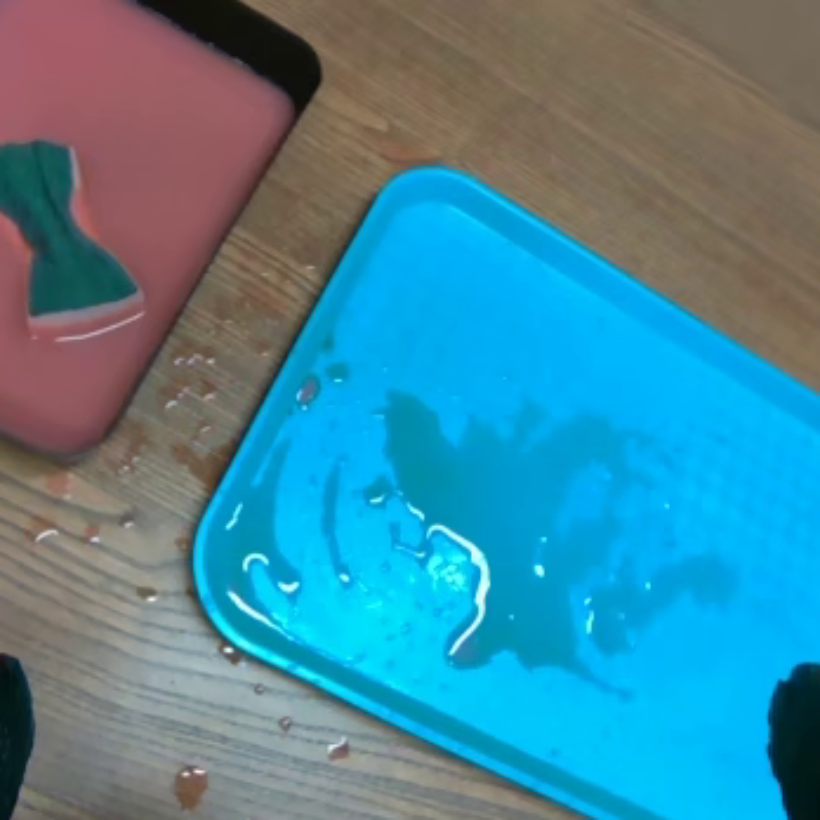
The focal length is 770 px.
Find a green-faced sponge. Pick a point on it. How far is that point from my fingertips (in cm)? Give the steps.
Where the fingertips would meet: at (395, 697), depth ≈ 9.5 cm
Green-faced sponge: at (27, 175), depth ≈ 35.9 cm
Forward = object depth - fingertip depth = 35.9 - 9.5 = 26.4 cm
Right of the fingertips ≈ -17.7 cm
Down from the fingertips ≈ -15.2 cm
Straight-line distance = √(forward² + right² + down²) = √(26.4² + (-17.7)² + (-15.2)²) = 35.2 cm
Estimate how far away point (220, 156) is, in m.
0.42
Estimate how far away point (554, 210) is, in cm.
50.4
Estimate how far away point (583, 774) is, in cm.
39.4
